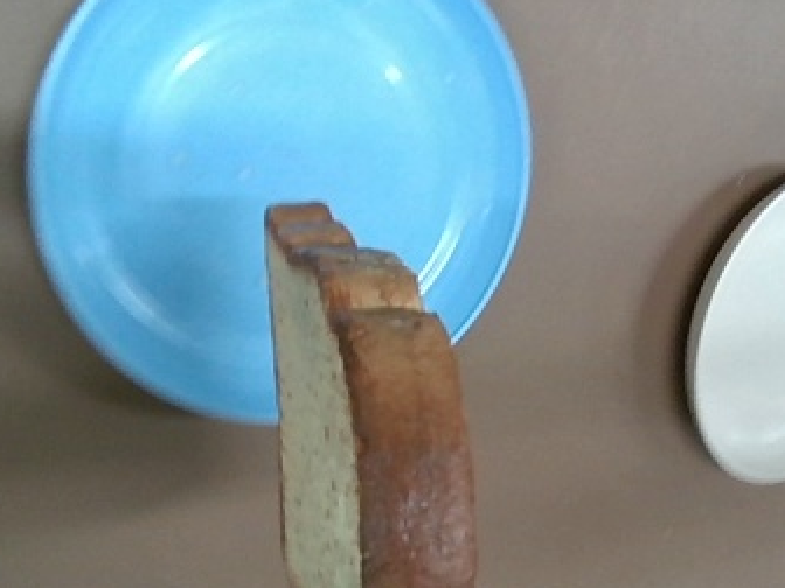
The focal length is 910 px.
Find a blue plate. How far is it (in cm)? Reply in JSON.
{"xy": [286, 52], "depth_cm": 34.9}
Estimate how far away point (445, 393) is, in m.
0.15
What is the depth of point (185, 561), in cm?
39.9
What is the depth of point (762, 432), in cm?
59.2
